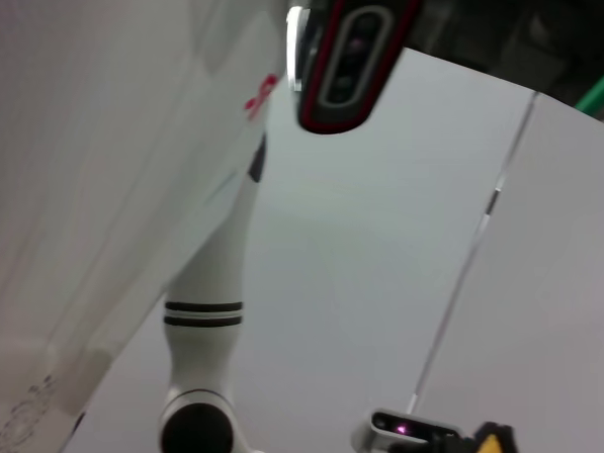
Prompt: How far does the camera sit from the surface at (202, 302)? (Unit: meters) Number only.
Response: 0.510

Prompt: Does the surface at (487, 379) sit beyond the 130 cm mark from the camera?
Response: no

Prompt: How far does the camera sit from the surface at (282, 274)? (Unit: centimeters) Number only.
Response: 91.0

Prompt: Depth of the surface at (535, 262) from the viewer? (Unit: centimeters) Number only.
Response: 90.8

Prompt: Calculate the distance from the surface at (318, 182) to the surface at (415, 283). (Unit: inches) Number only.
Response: 8.5

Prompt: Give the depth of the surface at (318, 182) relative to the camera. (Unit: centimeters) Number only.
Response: 95.8

